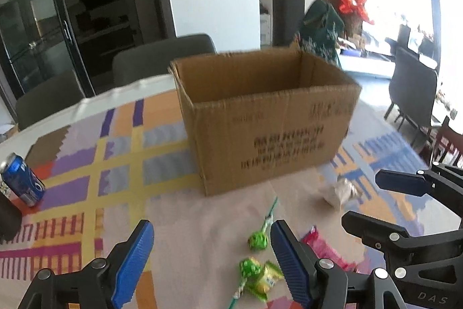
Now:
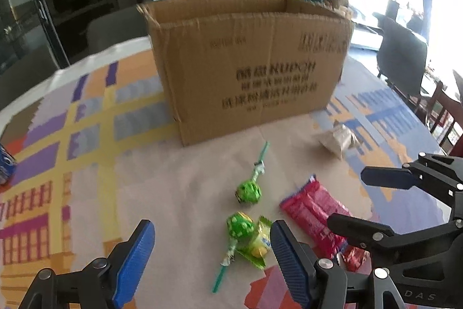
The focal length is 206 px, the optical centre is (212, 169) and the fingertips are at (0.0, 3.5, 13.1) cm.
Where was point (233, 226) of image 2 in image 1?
[244, 268]
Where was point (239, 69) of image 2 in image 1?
[257, 138]
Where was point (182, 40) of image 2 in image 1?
[210, 118]
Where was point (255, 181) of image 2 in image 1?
[264, 232]
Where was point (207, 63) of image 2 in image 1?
[230, 136]
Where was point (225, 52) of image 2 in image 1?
[245, 126]
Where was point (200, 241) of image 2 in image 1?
[217, 278]
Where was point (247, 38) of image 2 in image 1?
[264, 113]
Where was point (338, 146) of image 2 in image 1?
[338, 200]
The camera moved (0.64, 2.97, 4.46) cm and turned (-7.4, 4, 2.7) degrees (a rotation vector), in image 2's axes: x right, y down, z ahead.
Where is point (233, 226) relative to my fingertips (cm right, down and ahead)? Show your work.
Match in image 1: (244, 268)
Lens distortion: too large to triangulate
Estimated depth ≈ 17.2 cm
Right of the camera = (x − centre x) × depth / focal length = (233 − 212) × 17.2 / 206 = 1.8 cm
Down from the camera = (y − centre y) × depth / focal length = (226 − 169) × 17.2 / 206 = 4.8 cm
Offset = (right, down, depth) − fingertips = (1.8, 4.8, 17.2) − (0.0, 3.5, 13.1) = (1.8, 1.3, 4.1) cm
Between the fingers? no
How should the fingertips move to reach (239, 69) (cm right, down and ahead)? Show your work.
Match in image 1: (257, 138)
Lens distortion: too large to triangulate
Estimated depth ≈ 17.7 cm
Right of the camera ≈ 2.6 cm
Down from the camera ≈ -9.5 cm
Offset = (right, down, depth) − fingertips = (2.6, -9.5, 17.7) − (0.0, 3.5, 13.1) = (2.6, -13.0, 4.6) cm
Between the fingers? no
